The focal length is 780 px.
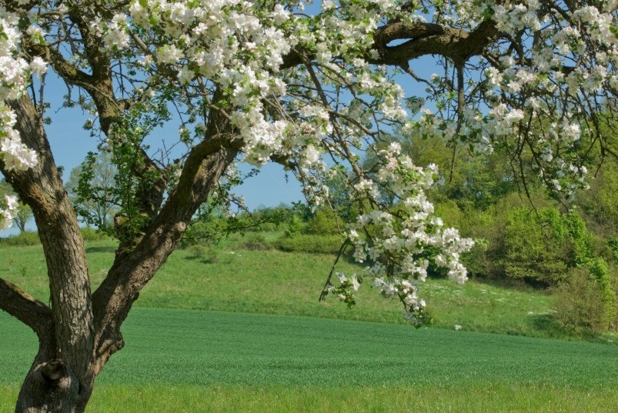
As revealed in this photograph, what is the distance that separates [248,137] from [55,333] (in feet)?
8.70

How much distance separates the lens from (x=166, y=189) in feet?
23.2

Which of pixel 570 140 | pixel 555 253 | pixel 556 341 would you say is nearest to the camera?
pixel 570 140

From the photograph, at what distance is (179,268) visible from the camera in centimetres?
6047

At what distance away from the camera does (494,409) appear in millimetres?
14798

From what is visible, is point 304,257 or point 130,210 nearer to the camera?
point 130,210

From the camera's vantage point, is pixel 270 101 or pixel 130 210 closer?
pixel 270 101

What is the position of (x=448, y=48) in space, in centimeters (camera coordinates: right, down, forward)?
(120, -136, 669)

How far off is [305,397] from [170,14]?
1287cm

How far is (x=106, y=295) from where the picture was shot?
6.02 m

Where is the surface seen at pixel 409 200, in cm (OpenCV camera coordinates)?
(59, -4, 450)

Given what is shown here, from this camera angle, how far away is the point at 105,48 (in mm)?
5558

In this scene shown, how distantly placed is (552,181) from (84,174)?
398 cm

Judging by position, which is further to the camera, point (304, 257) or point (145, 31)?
point (304, 257)

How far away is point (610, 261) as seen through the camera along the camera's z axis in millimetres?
53734

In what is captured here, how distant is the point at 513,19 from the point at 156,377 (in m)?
17.1

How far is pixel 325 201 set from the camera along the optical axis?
602cm

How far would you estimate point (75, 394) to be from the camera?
224 inches

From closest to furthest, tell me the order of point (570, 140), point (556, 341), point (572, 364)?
point (570, 140) < point (572, 364) < point (556, 341)

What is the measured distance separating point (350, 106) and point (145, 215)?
5.78 feet

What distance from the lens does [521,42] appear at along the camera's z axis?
5886mm

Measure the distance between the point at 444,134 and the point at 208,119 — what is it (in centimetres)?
199
